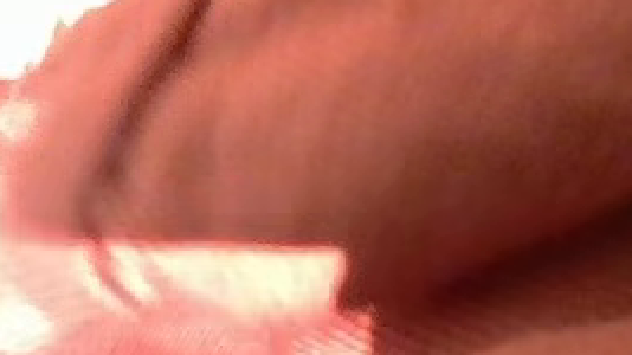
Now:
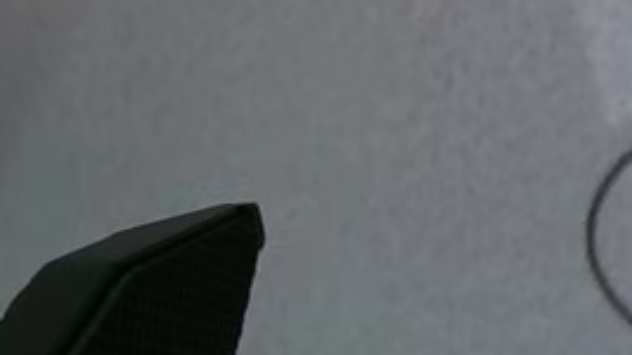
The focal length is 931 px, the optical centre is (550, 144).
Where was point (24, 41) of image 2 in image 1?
out of view
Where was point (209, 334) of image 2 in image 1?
on the gripper
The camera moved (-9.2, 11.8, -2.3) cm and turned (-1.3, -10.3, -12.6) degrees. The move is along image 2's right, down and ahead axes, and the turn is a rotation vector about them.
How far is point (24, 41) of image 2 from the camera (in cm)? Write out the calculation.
Match in image 1: out of view, so can't triangulate
Depth by eye: about 70.0 cm
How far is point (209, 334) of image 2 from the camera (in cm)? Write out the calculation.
Match in image 1: it moves with the camera, so can't triangulate
Depth by eye: about 9.8 cm
